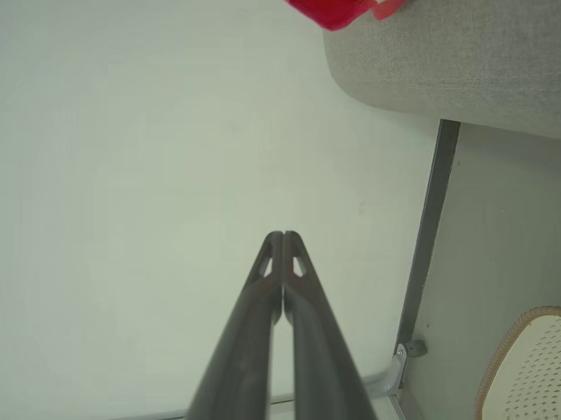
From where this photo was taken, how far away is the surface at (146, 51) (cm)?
Approximately 50 centimeters

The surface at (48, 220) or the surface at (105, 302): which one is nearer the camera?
The surface at (48, 220)

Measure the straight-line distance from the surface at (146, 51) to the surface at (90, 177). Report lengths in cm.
Approximately 25 centimeters

